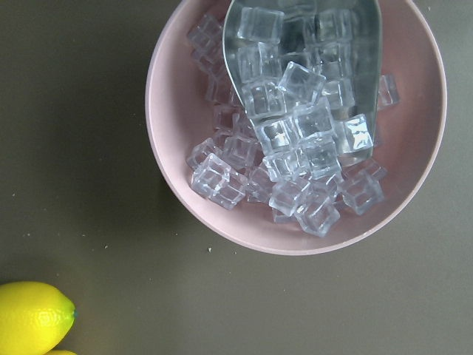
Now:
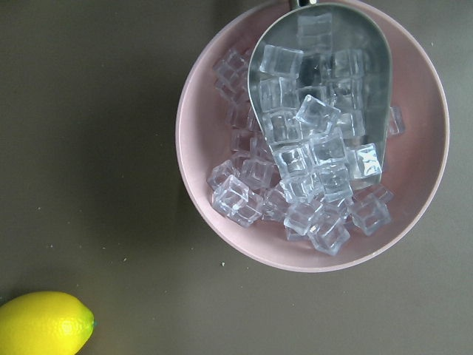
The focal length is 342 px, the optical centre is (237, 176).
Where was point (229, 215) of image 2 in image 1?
[210, 197]
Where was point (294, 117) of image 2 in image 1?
[276, 87]
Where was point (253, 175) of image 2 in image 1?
[234, 153]
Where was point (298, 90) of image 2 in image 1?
[280, 58]
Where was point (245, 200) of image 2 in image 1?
[227, 180]
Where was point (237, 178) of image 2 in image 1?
[219, 157]
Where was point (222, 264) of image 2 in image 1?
[209, 250]
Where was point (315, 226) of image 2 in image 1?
[303, 206]
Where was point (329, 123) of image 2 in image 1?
[315, 92]
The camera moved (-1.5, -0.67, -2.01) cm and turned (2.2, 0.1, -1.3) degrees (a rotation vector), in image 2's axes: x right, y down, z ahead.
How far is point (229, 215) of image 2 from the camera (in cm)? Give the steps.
Same point in image 1: (210, 197)
Lens distortion: small
With the camera's turn undone = (210, 197) rotated by (-2.2, -0.1, 1.3) degrees = (209, 210)
Parallax in x = 209 - 229 = -20 px
Pixels from centre = 209 - 237 = -28 px
Depth = (focal length · move right - pixels from centre · move ahead) / parallax = (342 · (-1.5) - (-28) · (-2.01)) / (-20) = (-513 - 56.28) / (-20) = -569.28 / (-20) = 28.5 cm
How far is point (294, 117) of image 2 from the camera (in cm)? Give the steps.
Same point in image 1: (276, 87)
Lens distortion: small
With the camera's turn undone = (276, 87) rotated by (-2.2, -0.1, 1.3) degrees = (277, 102)
Parallax in x = 277 - 294 = -17 px
Pixels from centre = 277 - 237 = 40 px
Depth = (focal length · move right - pixels from centre · move ahead) / parallax = (342 · (-1.5) - 40 · (-2.01)) / (-17) = (-513 - (-80.4)) / (-17) = -432.6 / (-17) = 25.4 cm
